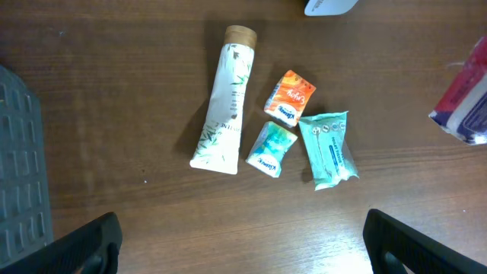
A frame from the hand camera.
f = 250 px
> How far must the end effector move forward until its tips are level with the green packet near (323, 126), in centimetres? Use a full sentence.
The green packet near (323, 126) lies ahead of the gripper tips, along the gripper axis, by 28.4 cm.
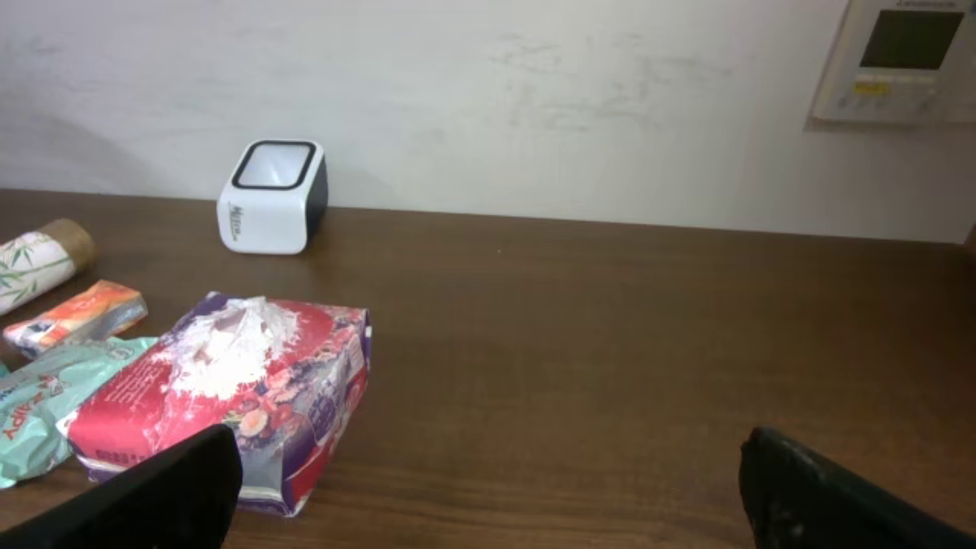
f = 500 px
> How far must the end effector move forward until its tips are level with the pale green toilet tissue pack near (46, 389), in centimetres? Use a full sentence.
The pale green toilet tissue pack near (46, 389) lies ahead of the gripper tips, along the gripper axis, by 16.0 cm.
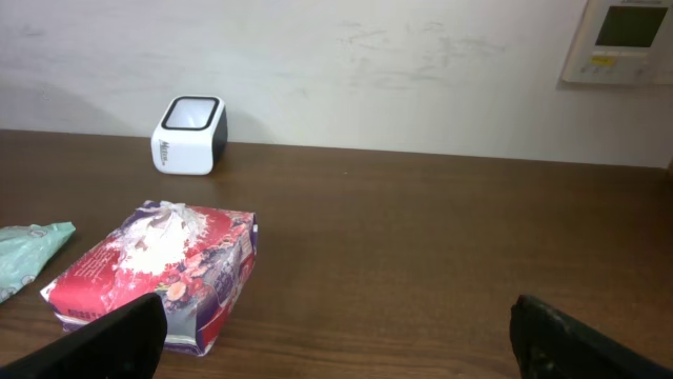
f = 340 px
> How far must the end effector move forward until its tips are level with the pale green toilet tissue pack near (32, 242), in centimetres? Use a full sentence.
The pale green toilet tissue pack near (32, 242) lies ahead of the gripper tips, along the gripper axis, by 20.2 cm.
